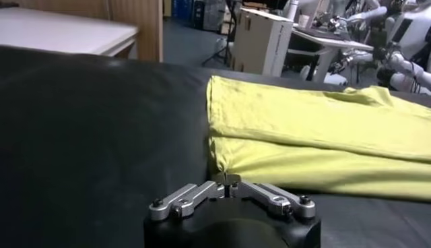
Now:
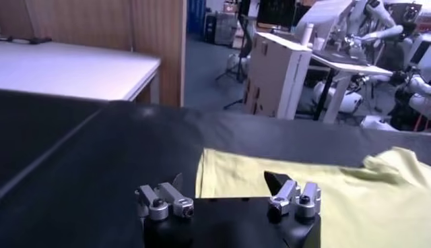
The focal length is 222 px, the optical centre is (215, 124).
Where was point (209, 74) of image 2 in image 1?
[196, 58]
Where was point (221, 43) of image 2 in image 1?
[209, 29]
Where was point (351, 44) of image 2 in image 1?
[336, 25]
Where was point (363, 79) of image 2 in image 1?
[347, 59]
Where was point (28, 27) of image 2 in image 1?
out of view
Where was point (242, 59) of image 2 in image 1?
[229, 43]
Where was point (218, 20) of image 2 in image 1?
[206, 5]
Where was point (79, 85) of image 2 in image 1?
[43, 41]
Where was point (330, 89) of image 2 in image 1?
[315, 71]
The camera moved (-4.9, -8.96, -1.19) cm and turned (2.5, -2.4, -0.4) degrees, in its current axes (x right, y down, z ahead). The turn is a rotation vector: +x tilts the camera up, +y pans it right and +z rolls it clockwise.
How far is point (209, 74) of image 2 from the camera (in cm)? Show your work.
Match in image 1: (196, 58)
Lens distortion: small
Without the rotation = (196, 58) rotated by (-2.5, 2.4, 0.4) degrees = (206, 68)
Disparity in y = 68 − 74 = -6 px, too small to triangulate
Depth by eye ≈ 363.6 cm
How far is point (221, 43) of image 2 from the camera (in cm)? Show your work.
Match in image 1: (209, 29)
Lens distortion: small
Without the rotation = (209, 29) rotated by (-2.5, 2.4, 0.4) degrees = (219, 40)
Disparity in y = 40 − 43 = -3 px, too small to triangulate
Depth by eye ≈ 606.5 cm
